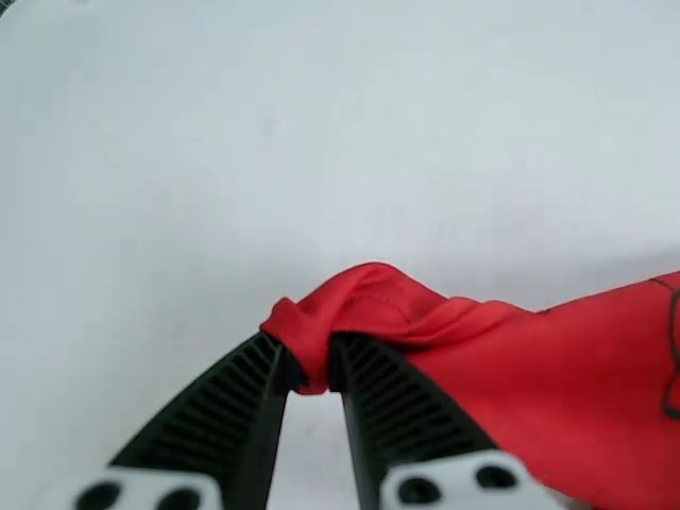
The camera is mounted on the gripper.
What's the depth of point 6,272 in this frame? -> Approximately 28.3 cm.
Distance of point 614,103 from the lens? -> Approximately 25.8 cm.
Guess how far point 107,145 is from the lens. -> Approximately 31.1 cm.
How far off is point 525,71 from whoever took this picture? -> Approximately 27.7 cm.
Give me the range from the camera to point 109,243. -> Approximately 27.8 cm.
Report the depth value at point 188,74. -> Approximately 32.5 cm.
